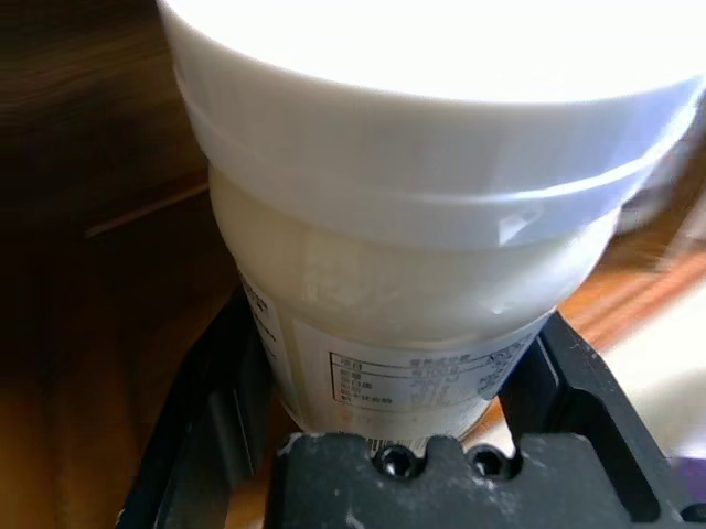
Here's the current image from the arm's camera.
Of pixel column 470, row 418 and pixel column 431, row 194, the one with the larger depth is pixel column 470, row 418.
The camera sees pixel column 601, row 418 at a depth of 6.6 centimeters.
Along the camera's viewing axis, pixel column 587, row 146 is 4.6 centimeters out.
